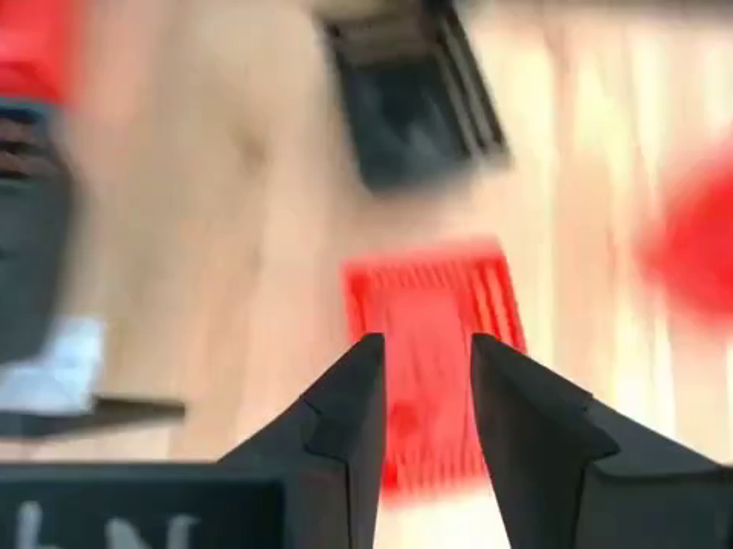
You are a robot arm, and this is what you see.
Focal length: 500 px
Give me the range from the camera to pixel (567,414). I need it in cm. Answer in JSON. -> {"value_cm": 6.8}
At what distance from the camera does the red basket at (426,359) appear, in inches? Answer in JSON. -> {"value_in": 14.6}
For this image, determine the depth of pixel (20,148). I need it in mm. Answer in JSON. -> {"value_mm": 211}
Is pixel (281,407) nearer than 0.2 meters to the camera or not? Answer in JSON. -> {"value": false}
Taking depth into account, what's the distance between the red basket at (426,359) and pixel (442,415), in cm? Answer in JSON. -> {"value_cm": 4.2}
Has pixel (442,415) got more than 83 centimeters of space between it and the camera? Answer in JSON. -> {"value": false}
